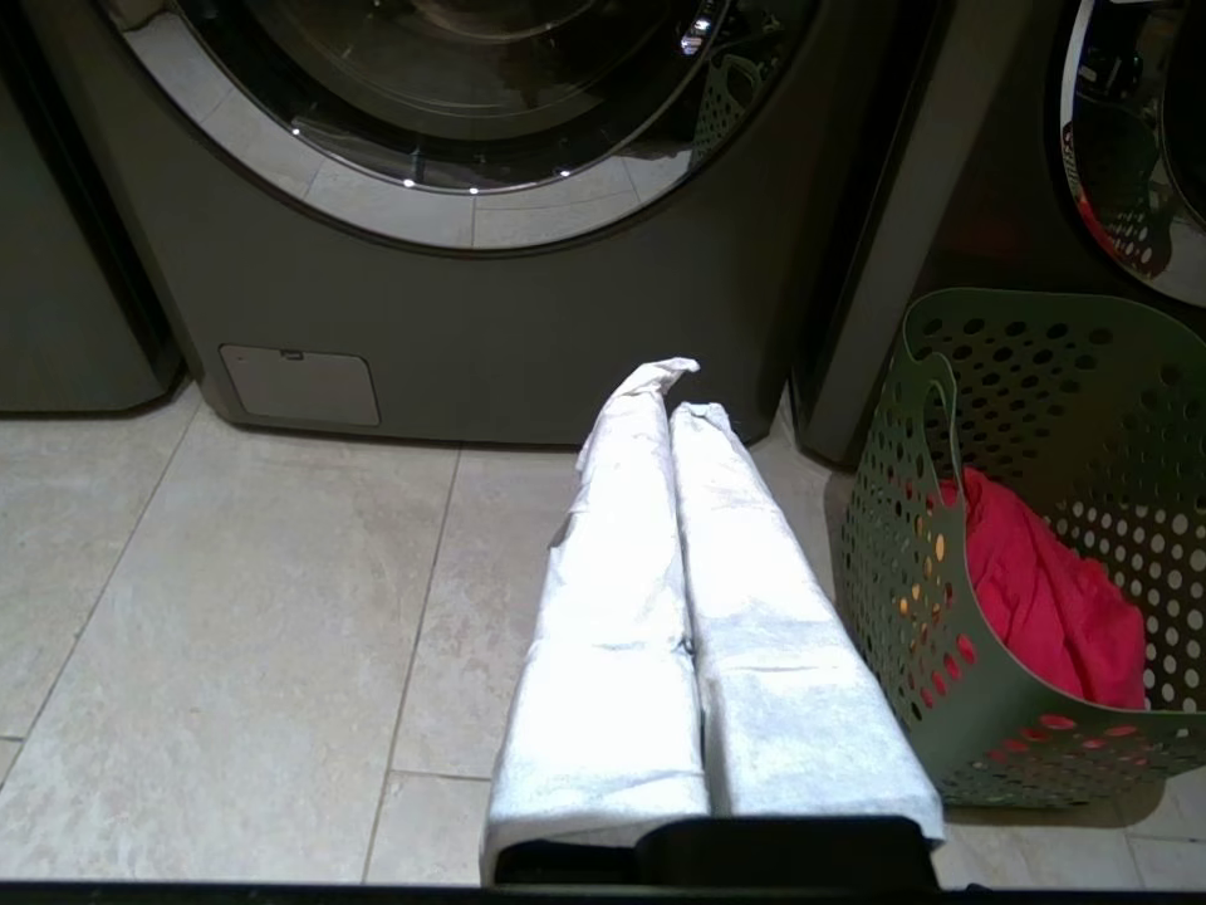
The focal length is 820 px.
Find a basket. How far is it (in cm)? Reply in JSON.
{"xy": [1170, 542], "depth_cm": 70.4}
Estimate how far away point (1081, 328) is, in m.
0.754
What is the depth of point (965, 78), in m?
0.635
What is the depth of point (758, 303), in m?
0.824
